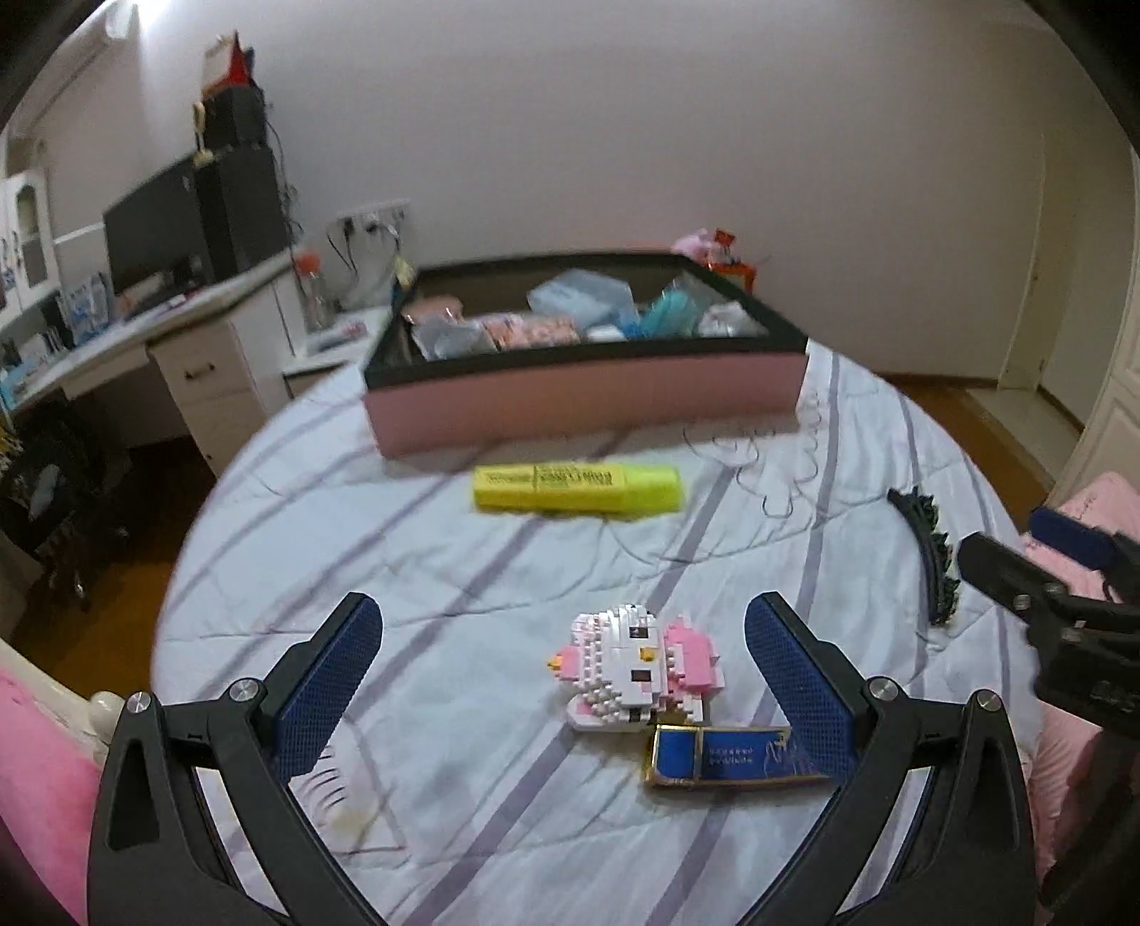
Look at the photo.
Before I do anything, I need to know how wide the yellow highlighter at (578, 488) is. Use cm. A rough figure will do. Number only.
3
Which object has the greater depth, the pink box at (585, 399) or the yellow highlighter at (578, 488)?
pink box
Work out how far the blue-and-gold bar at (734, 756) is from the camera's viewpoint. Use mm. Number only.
108
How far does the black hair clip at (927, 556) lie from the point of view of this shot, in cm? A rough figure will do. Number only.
16
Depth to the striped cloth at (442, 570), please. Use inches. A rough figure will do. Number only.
7
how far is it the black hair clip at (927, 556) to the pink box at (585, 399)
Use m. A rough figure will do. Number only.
0.21
